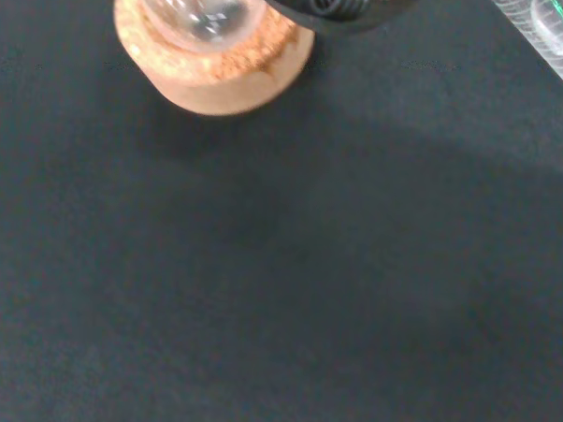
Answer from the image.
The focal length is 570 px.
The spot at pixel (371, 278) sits 221 mm from the camera.
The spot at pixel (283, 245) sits 229 mm from the camera.
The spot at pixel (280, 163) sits 239 mm from the camera.
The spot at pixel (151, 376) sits 224 mm from the camera.
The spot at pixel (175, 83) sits 223 mm from the camera.
